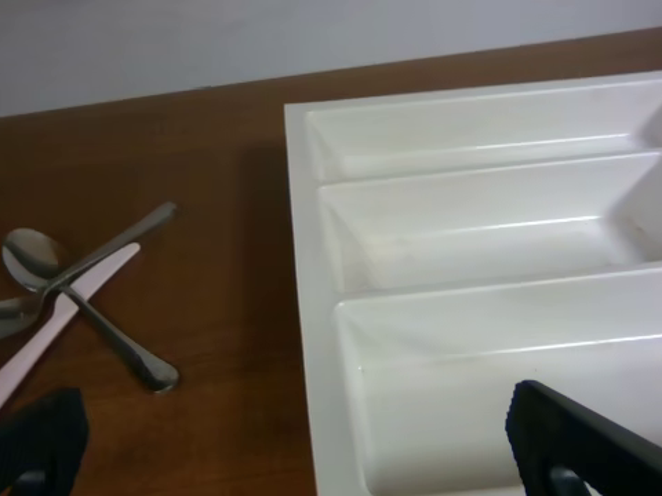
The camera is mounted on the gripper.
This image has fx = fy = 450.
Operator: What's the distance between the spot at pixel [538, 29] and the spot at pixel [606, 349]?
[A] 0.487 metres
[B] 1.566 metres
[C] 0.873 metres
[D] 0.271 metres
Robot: A
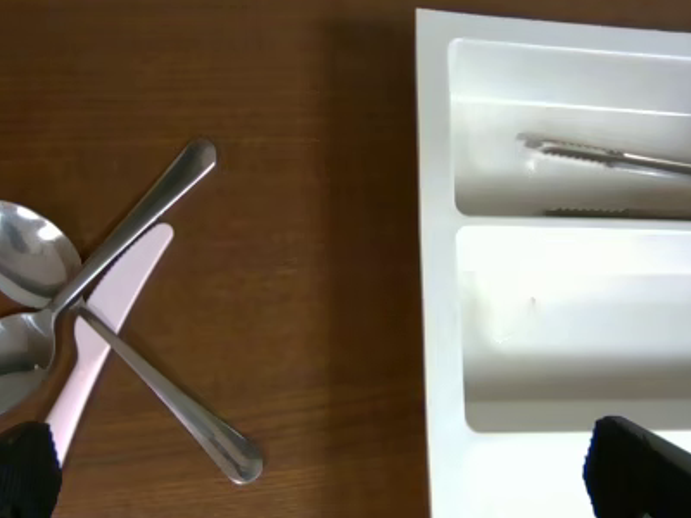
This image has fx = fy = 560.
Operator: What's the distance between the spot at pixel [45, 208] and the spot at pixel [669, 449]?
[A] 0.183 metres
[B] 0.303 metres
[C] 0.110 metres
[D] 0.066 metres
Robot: B
